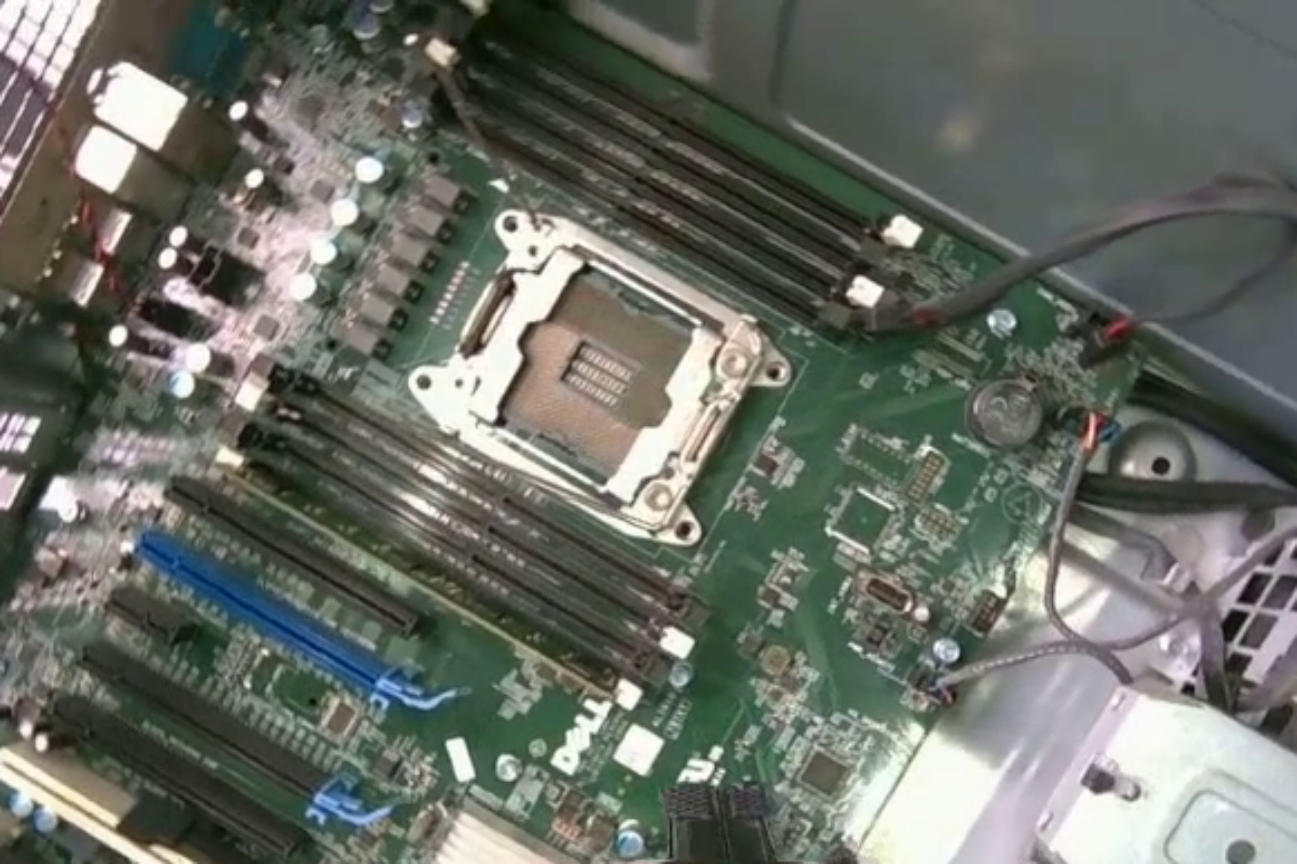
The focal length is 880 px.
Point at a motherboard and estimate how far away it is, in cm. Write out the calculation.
Location: (503, 496)
Edge pixels: (79, 334), (902, 768)
Apparent span = sqrt((902 - 79)^2 + (768 - 334)^2) = 930 px
Actual span ≈ 29.7 cm
Distance from the camera = focal length * actual span / apparent span = 880 * 29.7 / 930 = 28.1 cm
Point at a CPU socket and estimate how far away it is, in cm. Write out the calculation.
Location: (597, 378)
Edge pixels: (476, 308), (718, 442)
Apparent span = sqrt((718 - 476)^2 + (442 - 308)^2) = 277 px
Actual span ≈ 8.6 cm
Distance from the camera = focal length * actual span / apparent span = 880 * 8.6 / 277 = 27.3 cm
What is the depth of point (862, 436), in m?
0.272
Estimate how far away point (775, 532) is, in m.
0.274
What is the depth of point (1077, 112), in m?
0.194
